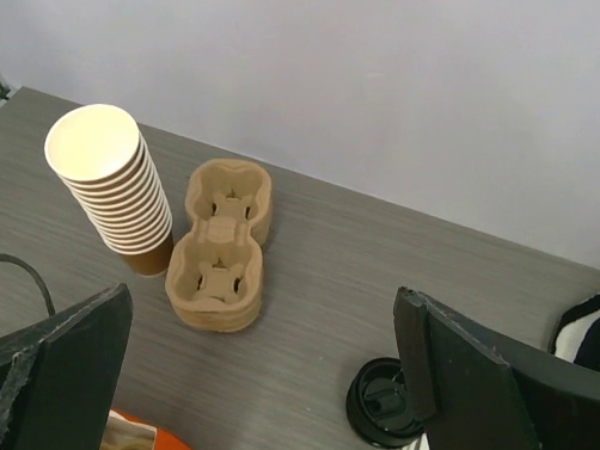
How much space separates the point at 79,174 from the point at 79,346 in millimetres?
346

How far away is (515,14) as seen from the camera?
17.64 inches

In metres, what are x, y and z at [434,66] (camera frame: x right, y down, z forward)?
(0.144, -0.170, 0.518)

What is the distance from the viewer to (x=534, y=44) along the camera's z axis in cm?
46.3

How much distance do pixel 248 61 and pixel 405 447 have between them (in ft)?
1.649

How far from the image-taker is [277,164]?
29.33 inches

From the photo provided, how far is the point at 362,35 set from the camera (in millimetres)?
520

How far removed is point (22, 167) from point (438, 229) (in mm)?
653

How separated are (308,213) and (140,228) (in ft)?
0.876

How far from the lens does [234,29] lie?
57.2cm

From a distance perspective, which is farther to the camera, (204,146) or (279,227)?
(204,146)

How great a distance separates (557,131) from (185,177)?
1.644 ft

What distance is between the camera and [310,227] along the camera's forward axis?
685 millimetres

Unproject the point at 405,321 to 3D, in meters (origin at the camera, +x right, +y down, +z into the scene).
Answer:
(0.033, 0.030, 0.146)

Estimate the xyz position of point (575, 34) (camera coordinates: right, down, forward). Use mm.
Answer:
(249, -173, 443)

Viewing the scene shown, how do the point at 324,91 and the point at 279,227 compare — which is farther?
the point at 279,227

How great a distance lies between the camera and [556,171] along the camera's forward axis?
1.854 ft

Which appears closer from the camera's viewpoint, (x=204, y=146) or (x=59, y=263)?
(x=59, y=263)

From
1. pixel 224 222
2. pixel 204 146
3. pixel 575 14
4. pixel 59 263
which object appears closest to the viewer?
pixel 575 14

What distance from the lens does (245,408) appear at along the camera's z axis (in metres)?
0.538

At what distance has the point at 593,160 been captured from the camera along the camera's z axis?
0.537 m

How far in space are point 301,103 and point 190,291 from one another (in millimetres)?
286

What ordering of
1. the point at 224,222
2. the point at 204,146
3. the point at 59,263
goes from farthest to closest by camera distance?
the point at 204,146
the point at 59,263
the point at 224,222
